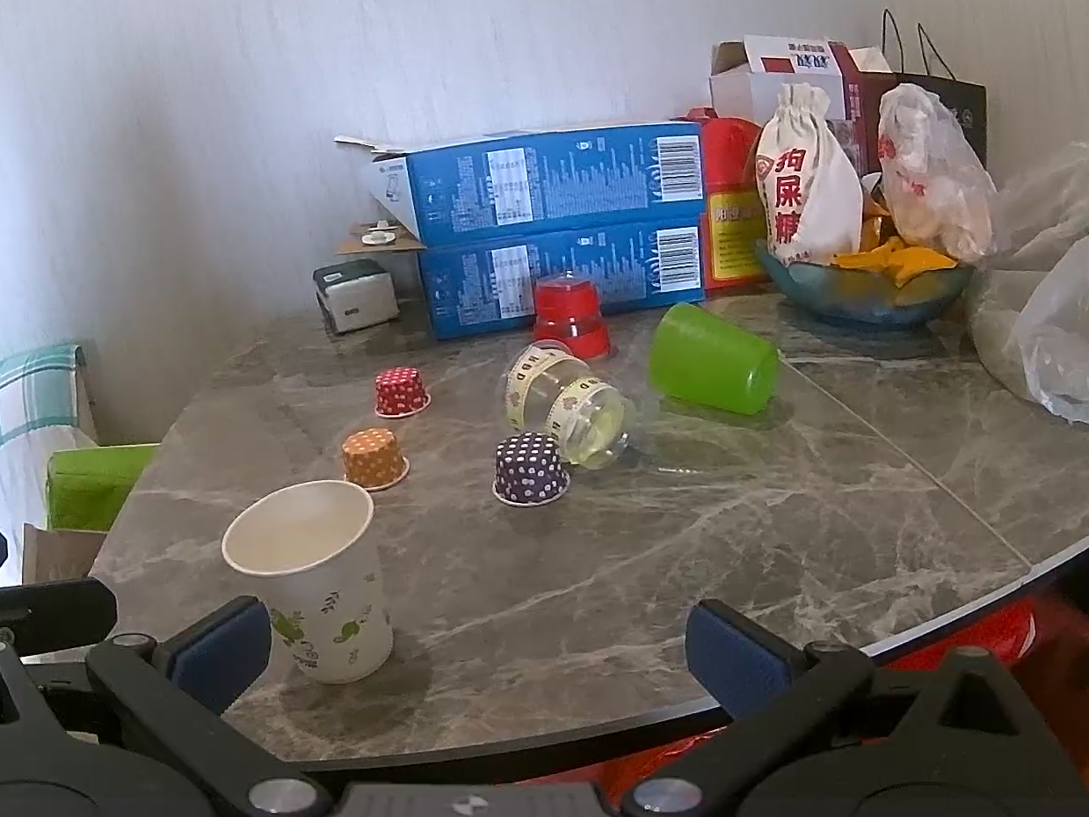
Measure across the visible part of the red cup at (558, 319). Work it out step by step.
Physical size ~ 6.2 cm
Edge pixels: (535, 324), (600, 311)
Size in pixels = sqrt((600 - 535)**2 + (324 - 311)**2) = 66 px
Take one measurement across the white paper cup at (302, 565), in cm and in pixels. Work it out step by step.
Physical size ~ 9.7 cm
Edge pixels: (291, 486), (320, 681)
Size in pixels = sqrt((320 - 291)**2 + (681 - 486)**2) = 197 px
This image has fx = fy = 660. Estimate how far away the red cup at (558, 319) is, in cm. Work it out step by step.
Depth = focal length * physical size / size in pixels = 660 * 6.2 / 66 = 62.0 cm
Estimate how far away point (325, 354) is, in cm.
75.0
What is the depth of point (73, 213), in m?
0.811
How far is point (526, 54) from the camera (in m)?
0.798
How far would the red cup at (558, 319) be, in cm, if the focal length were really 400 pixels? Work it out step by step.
Depth = focal length * physical size / size in pixels = 400 * 6.2 / 66 = 37.6 cm
